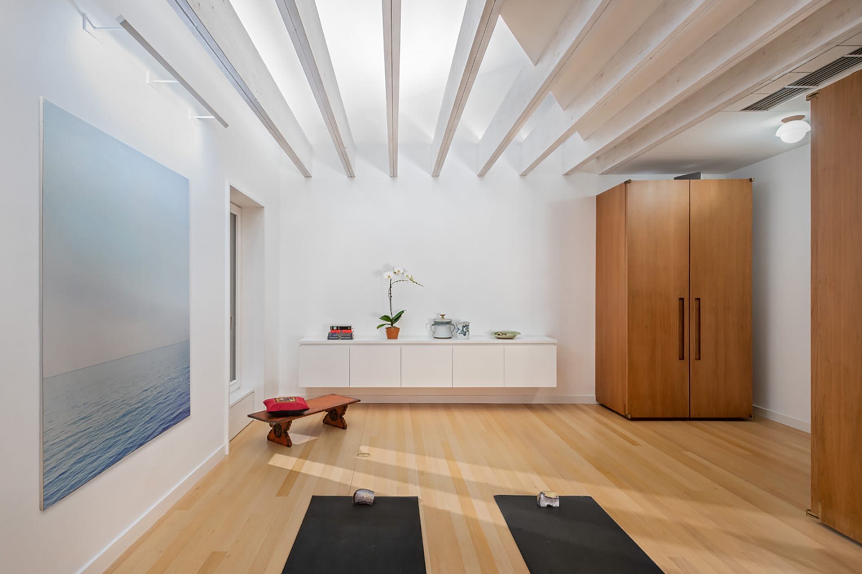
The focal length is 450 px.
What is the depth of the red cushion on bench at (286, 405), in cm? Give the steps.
Edge pixels: (265, 407), (308, 405)
Real size ~ 35.4 cm
Size in the image = sqrt((308 - 265)**2 + (407 - 405)**2) = 43 px
Depth = focal length * real size / size in the image = 450 * 35.4 / 43 = 370.5 cm
